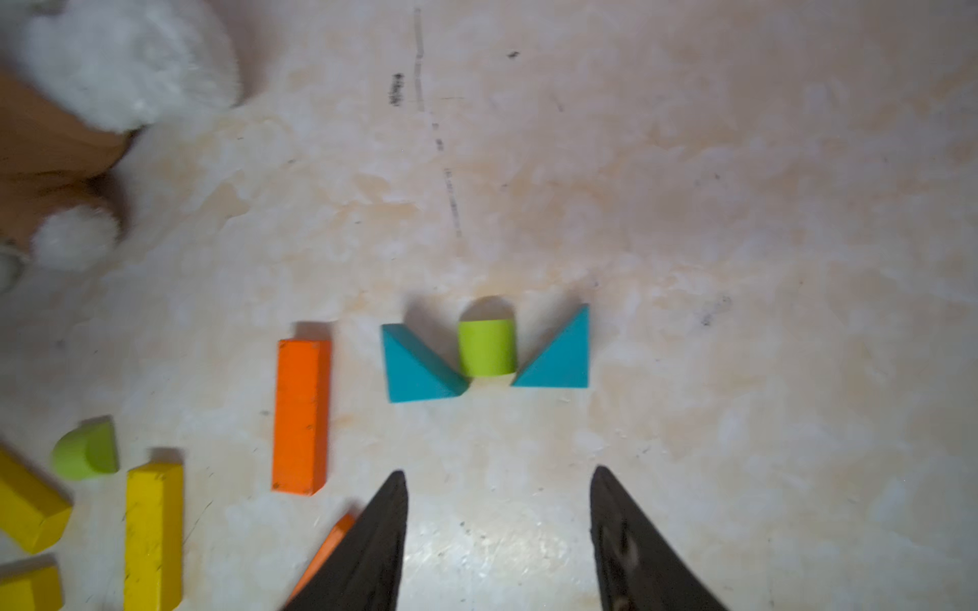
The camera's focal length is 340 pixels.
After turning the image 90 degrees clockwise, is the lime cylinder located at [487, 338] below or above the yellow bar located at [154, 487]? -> below
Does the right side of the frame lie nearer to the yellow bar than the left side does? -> no
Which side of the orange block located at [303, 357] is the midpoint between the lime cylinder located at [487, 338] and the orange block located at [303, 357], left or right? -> right
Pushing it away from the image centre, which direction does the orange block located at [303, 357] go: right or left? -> left
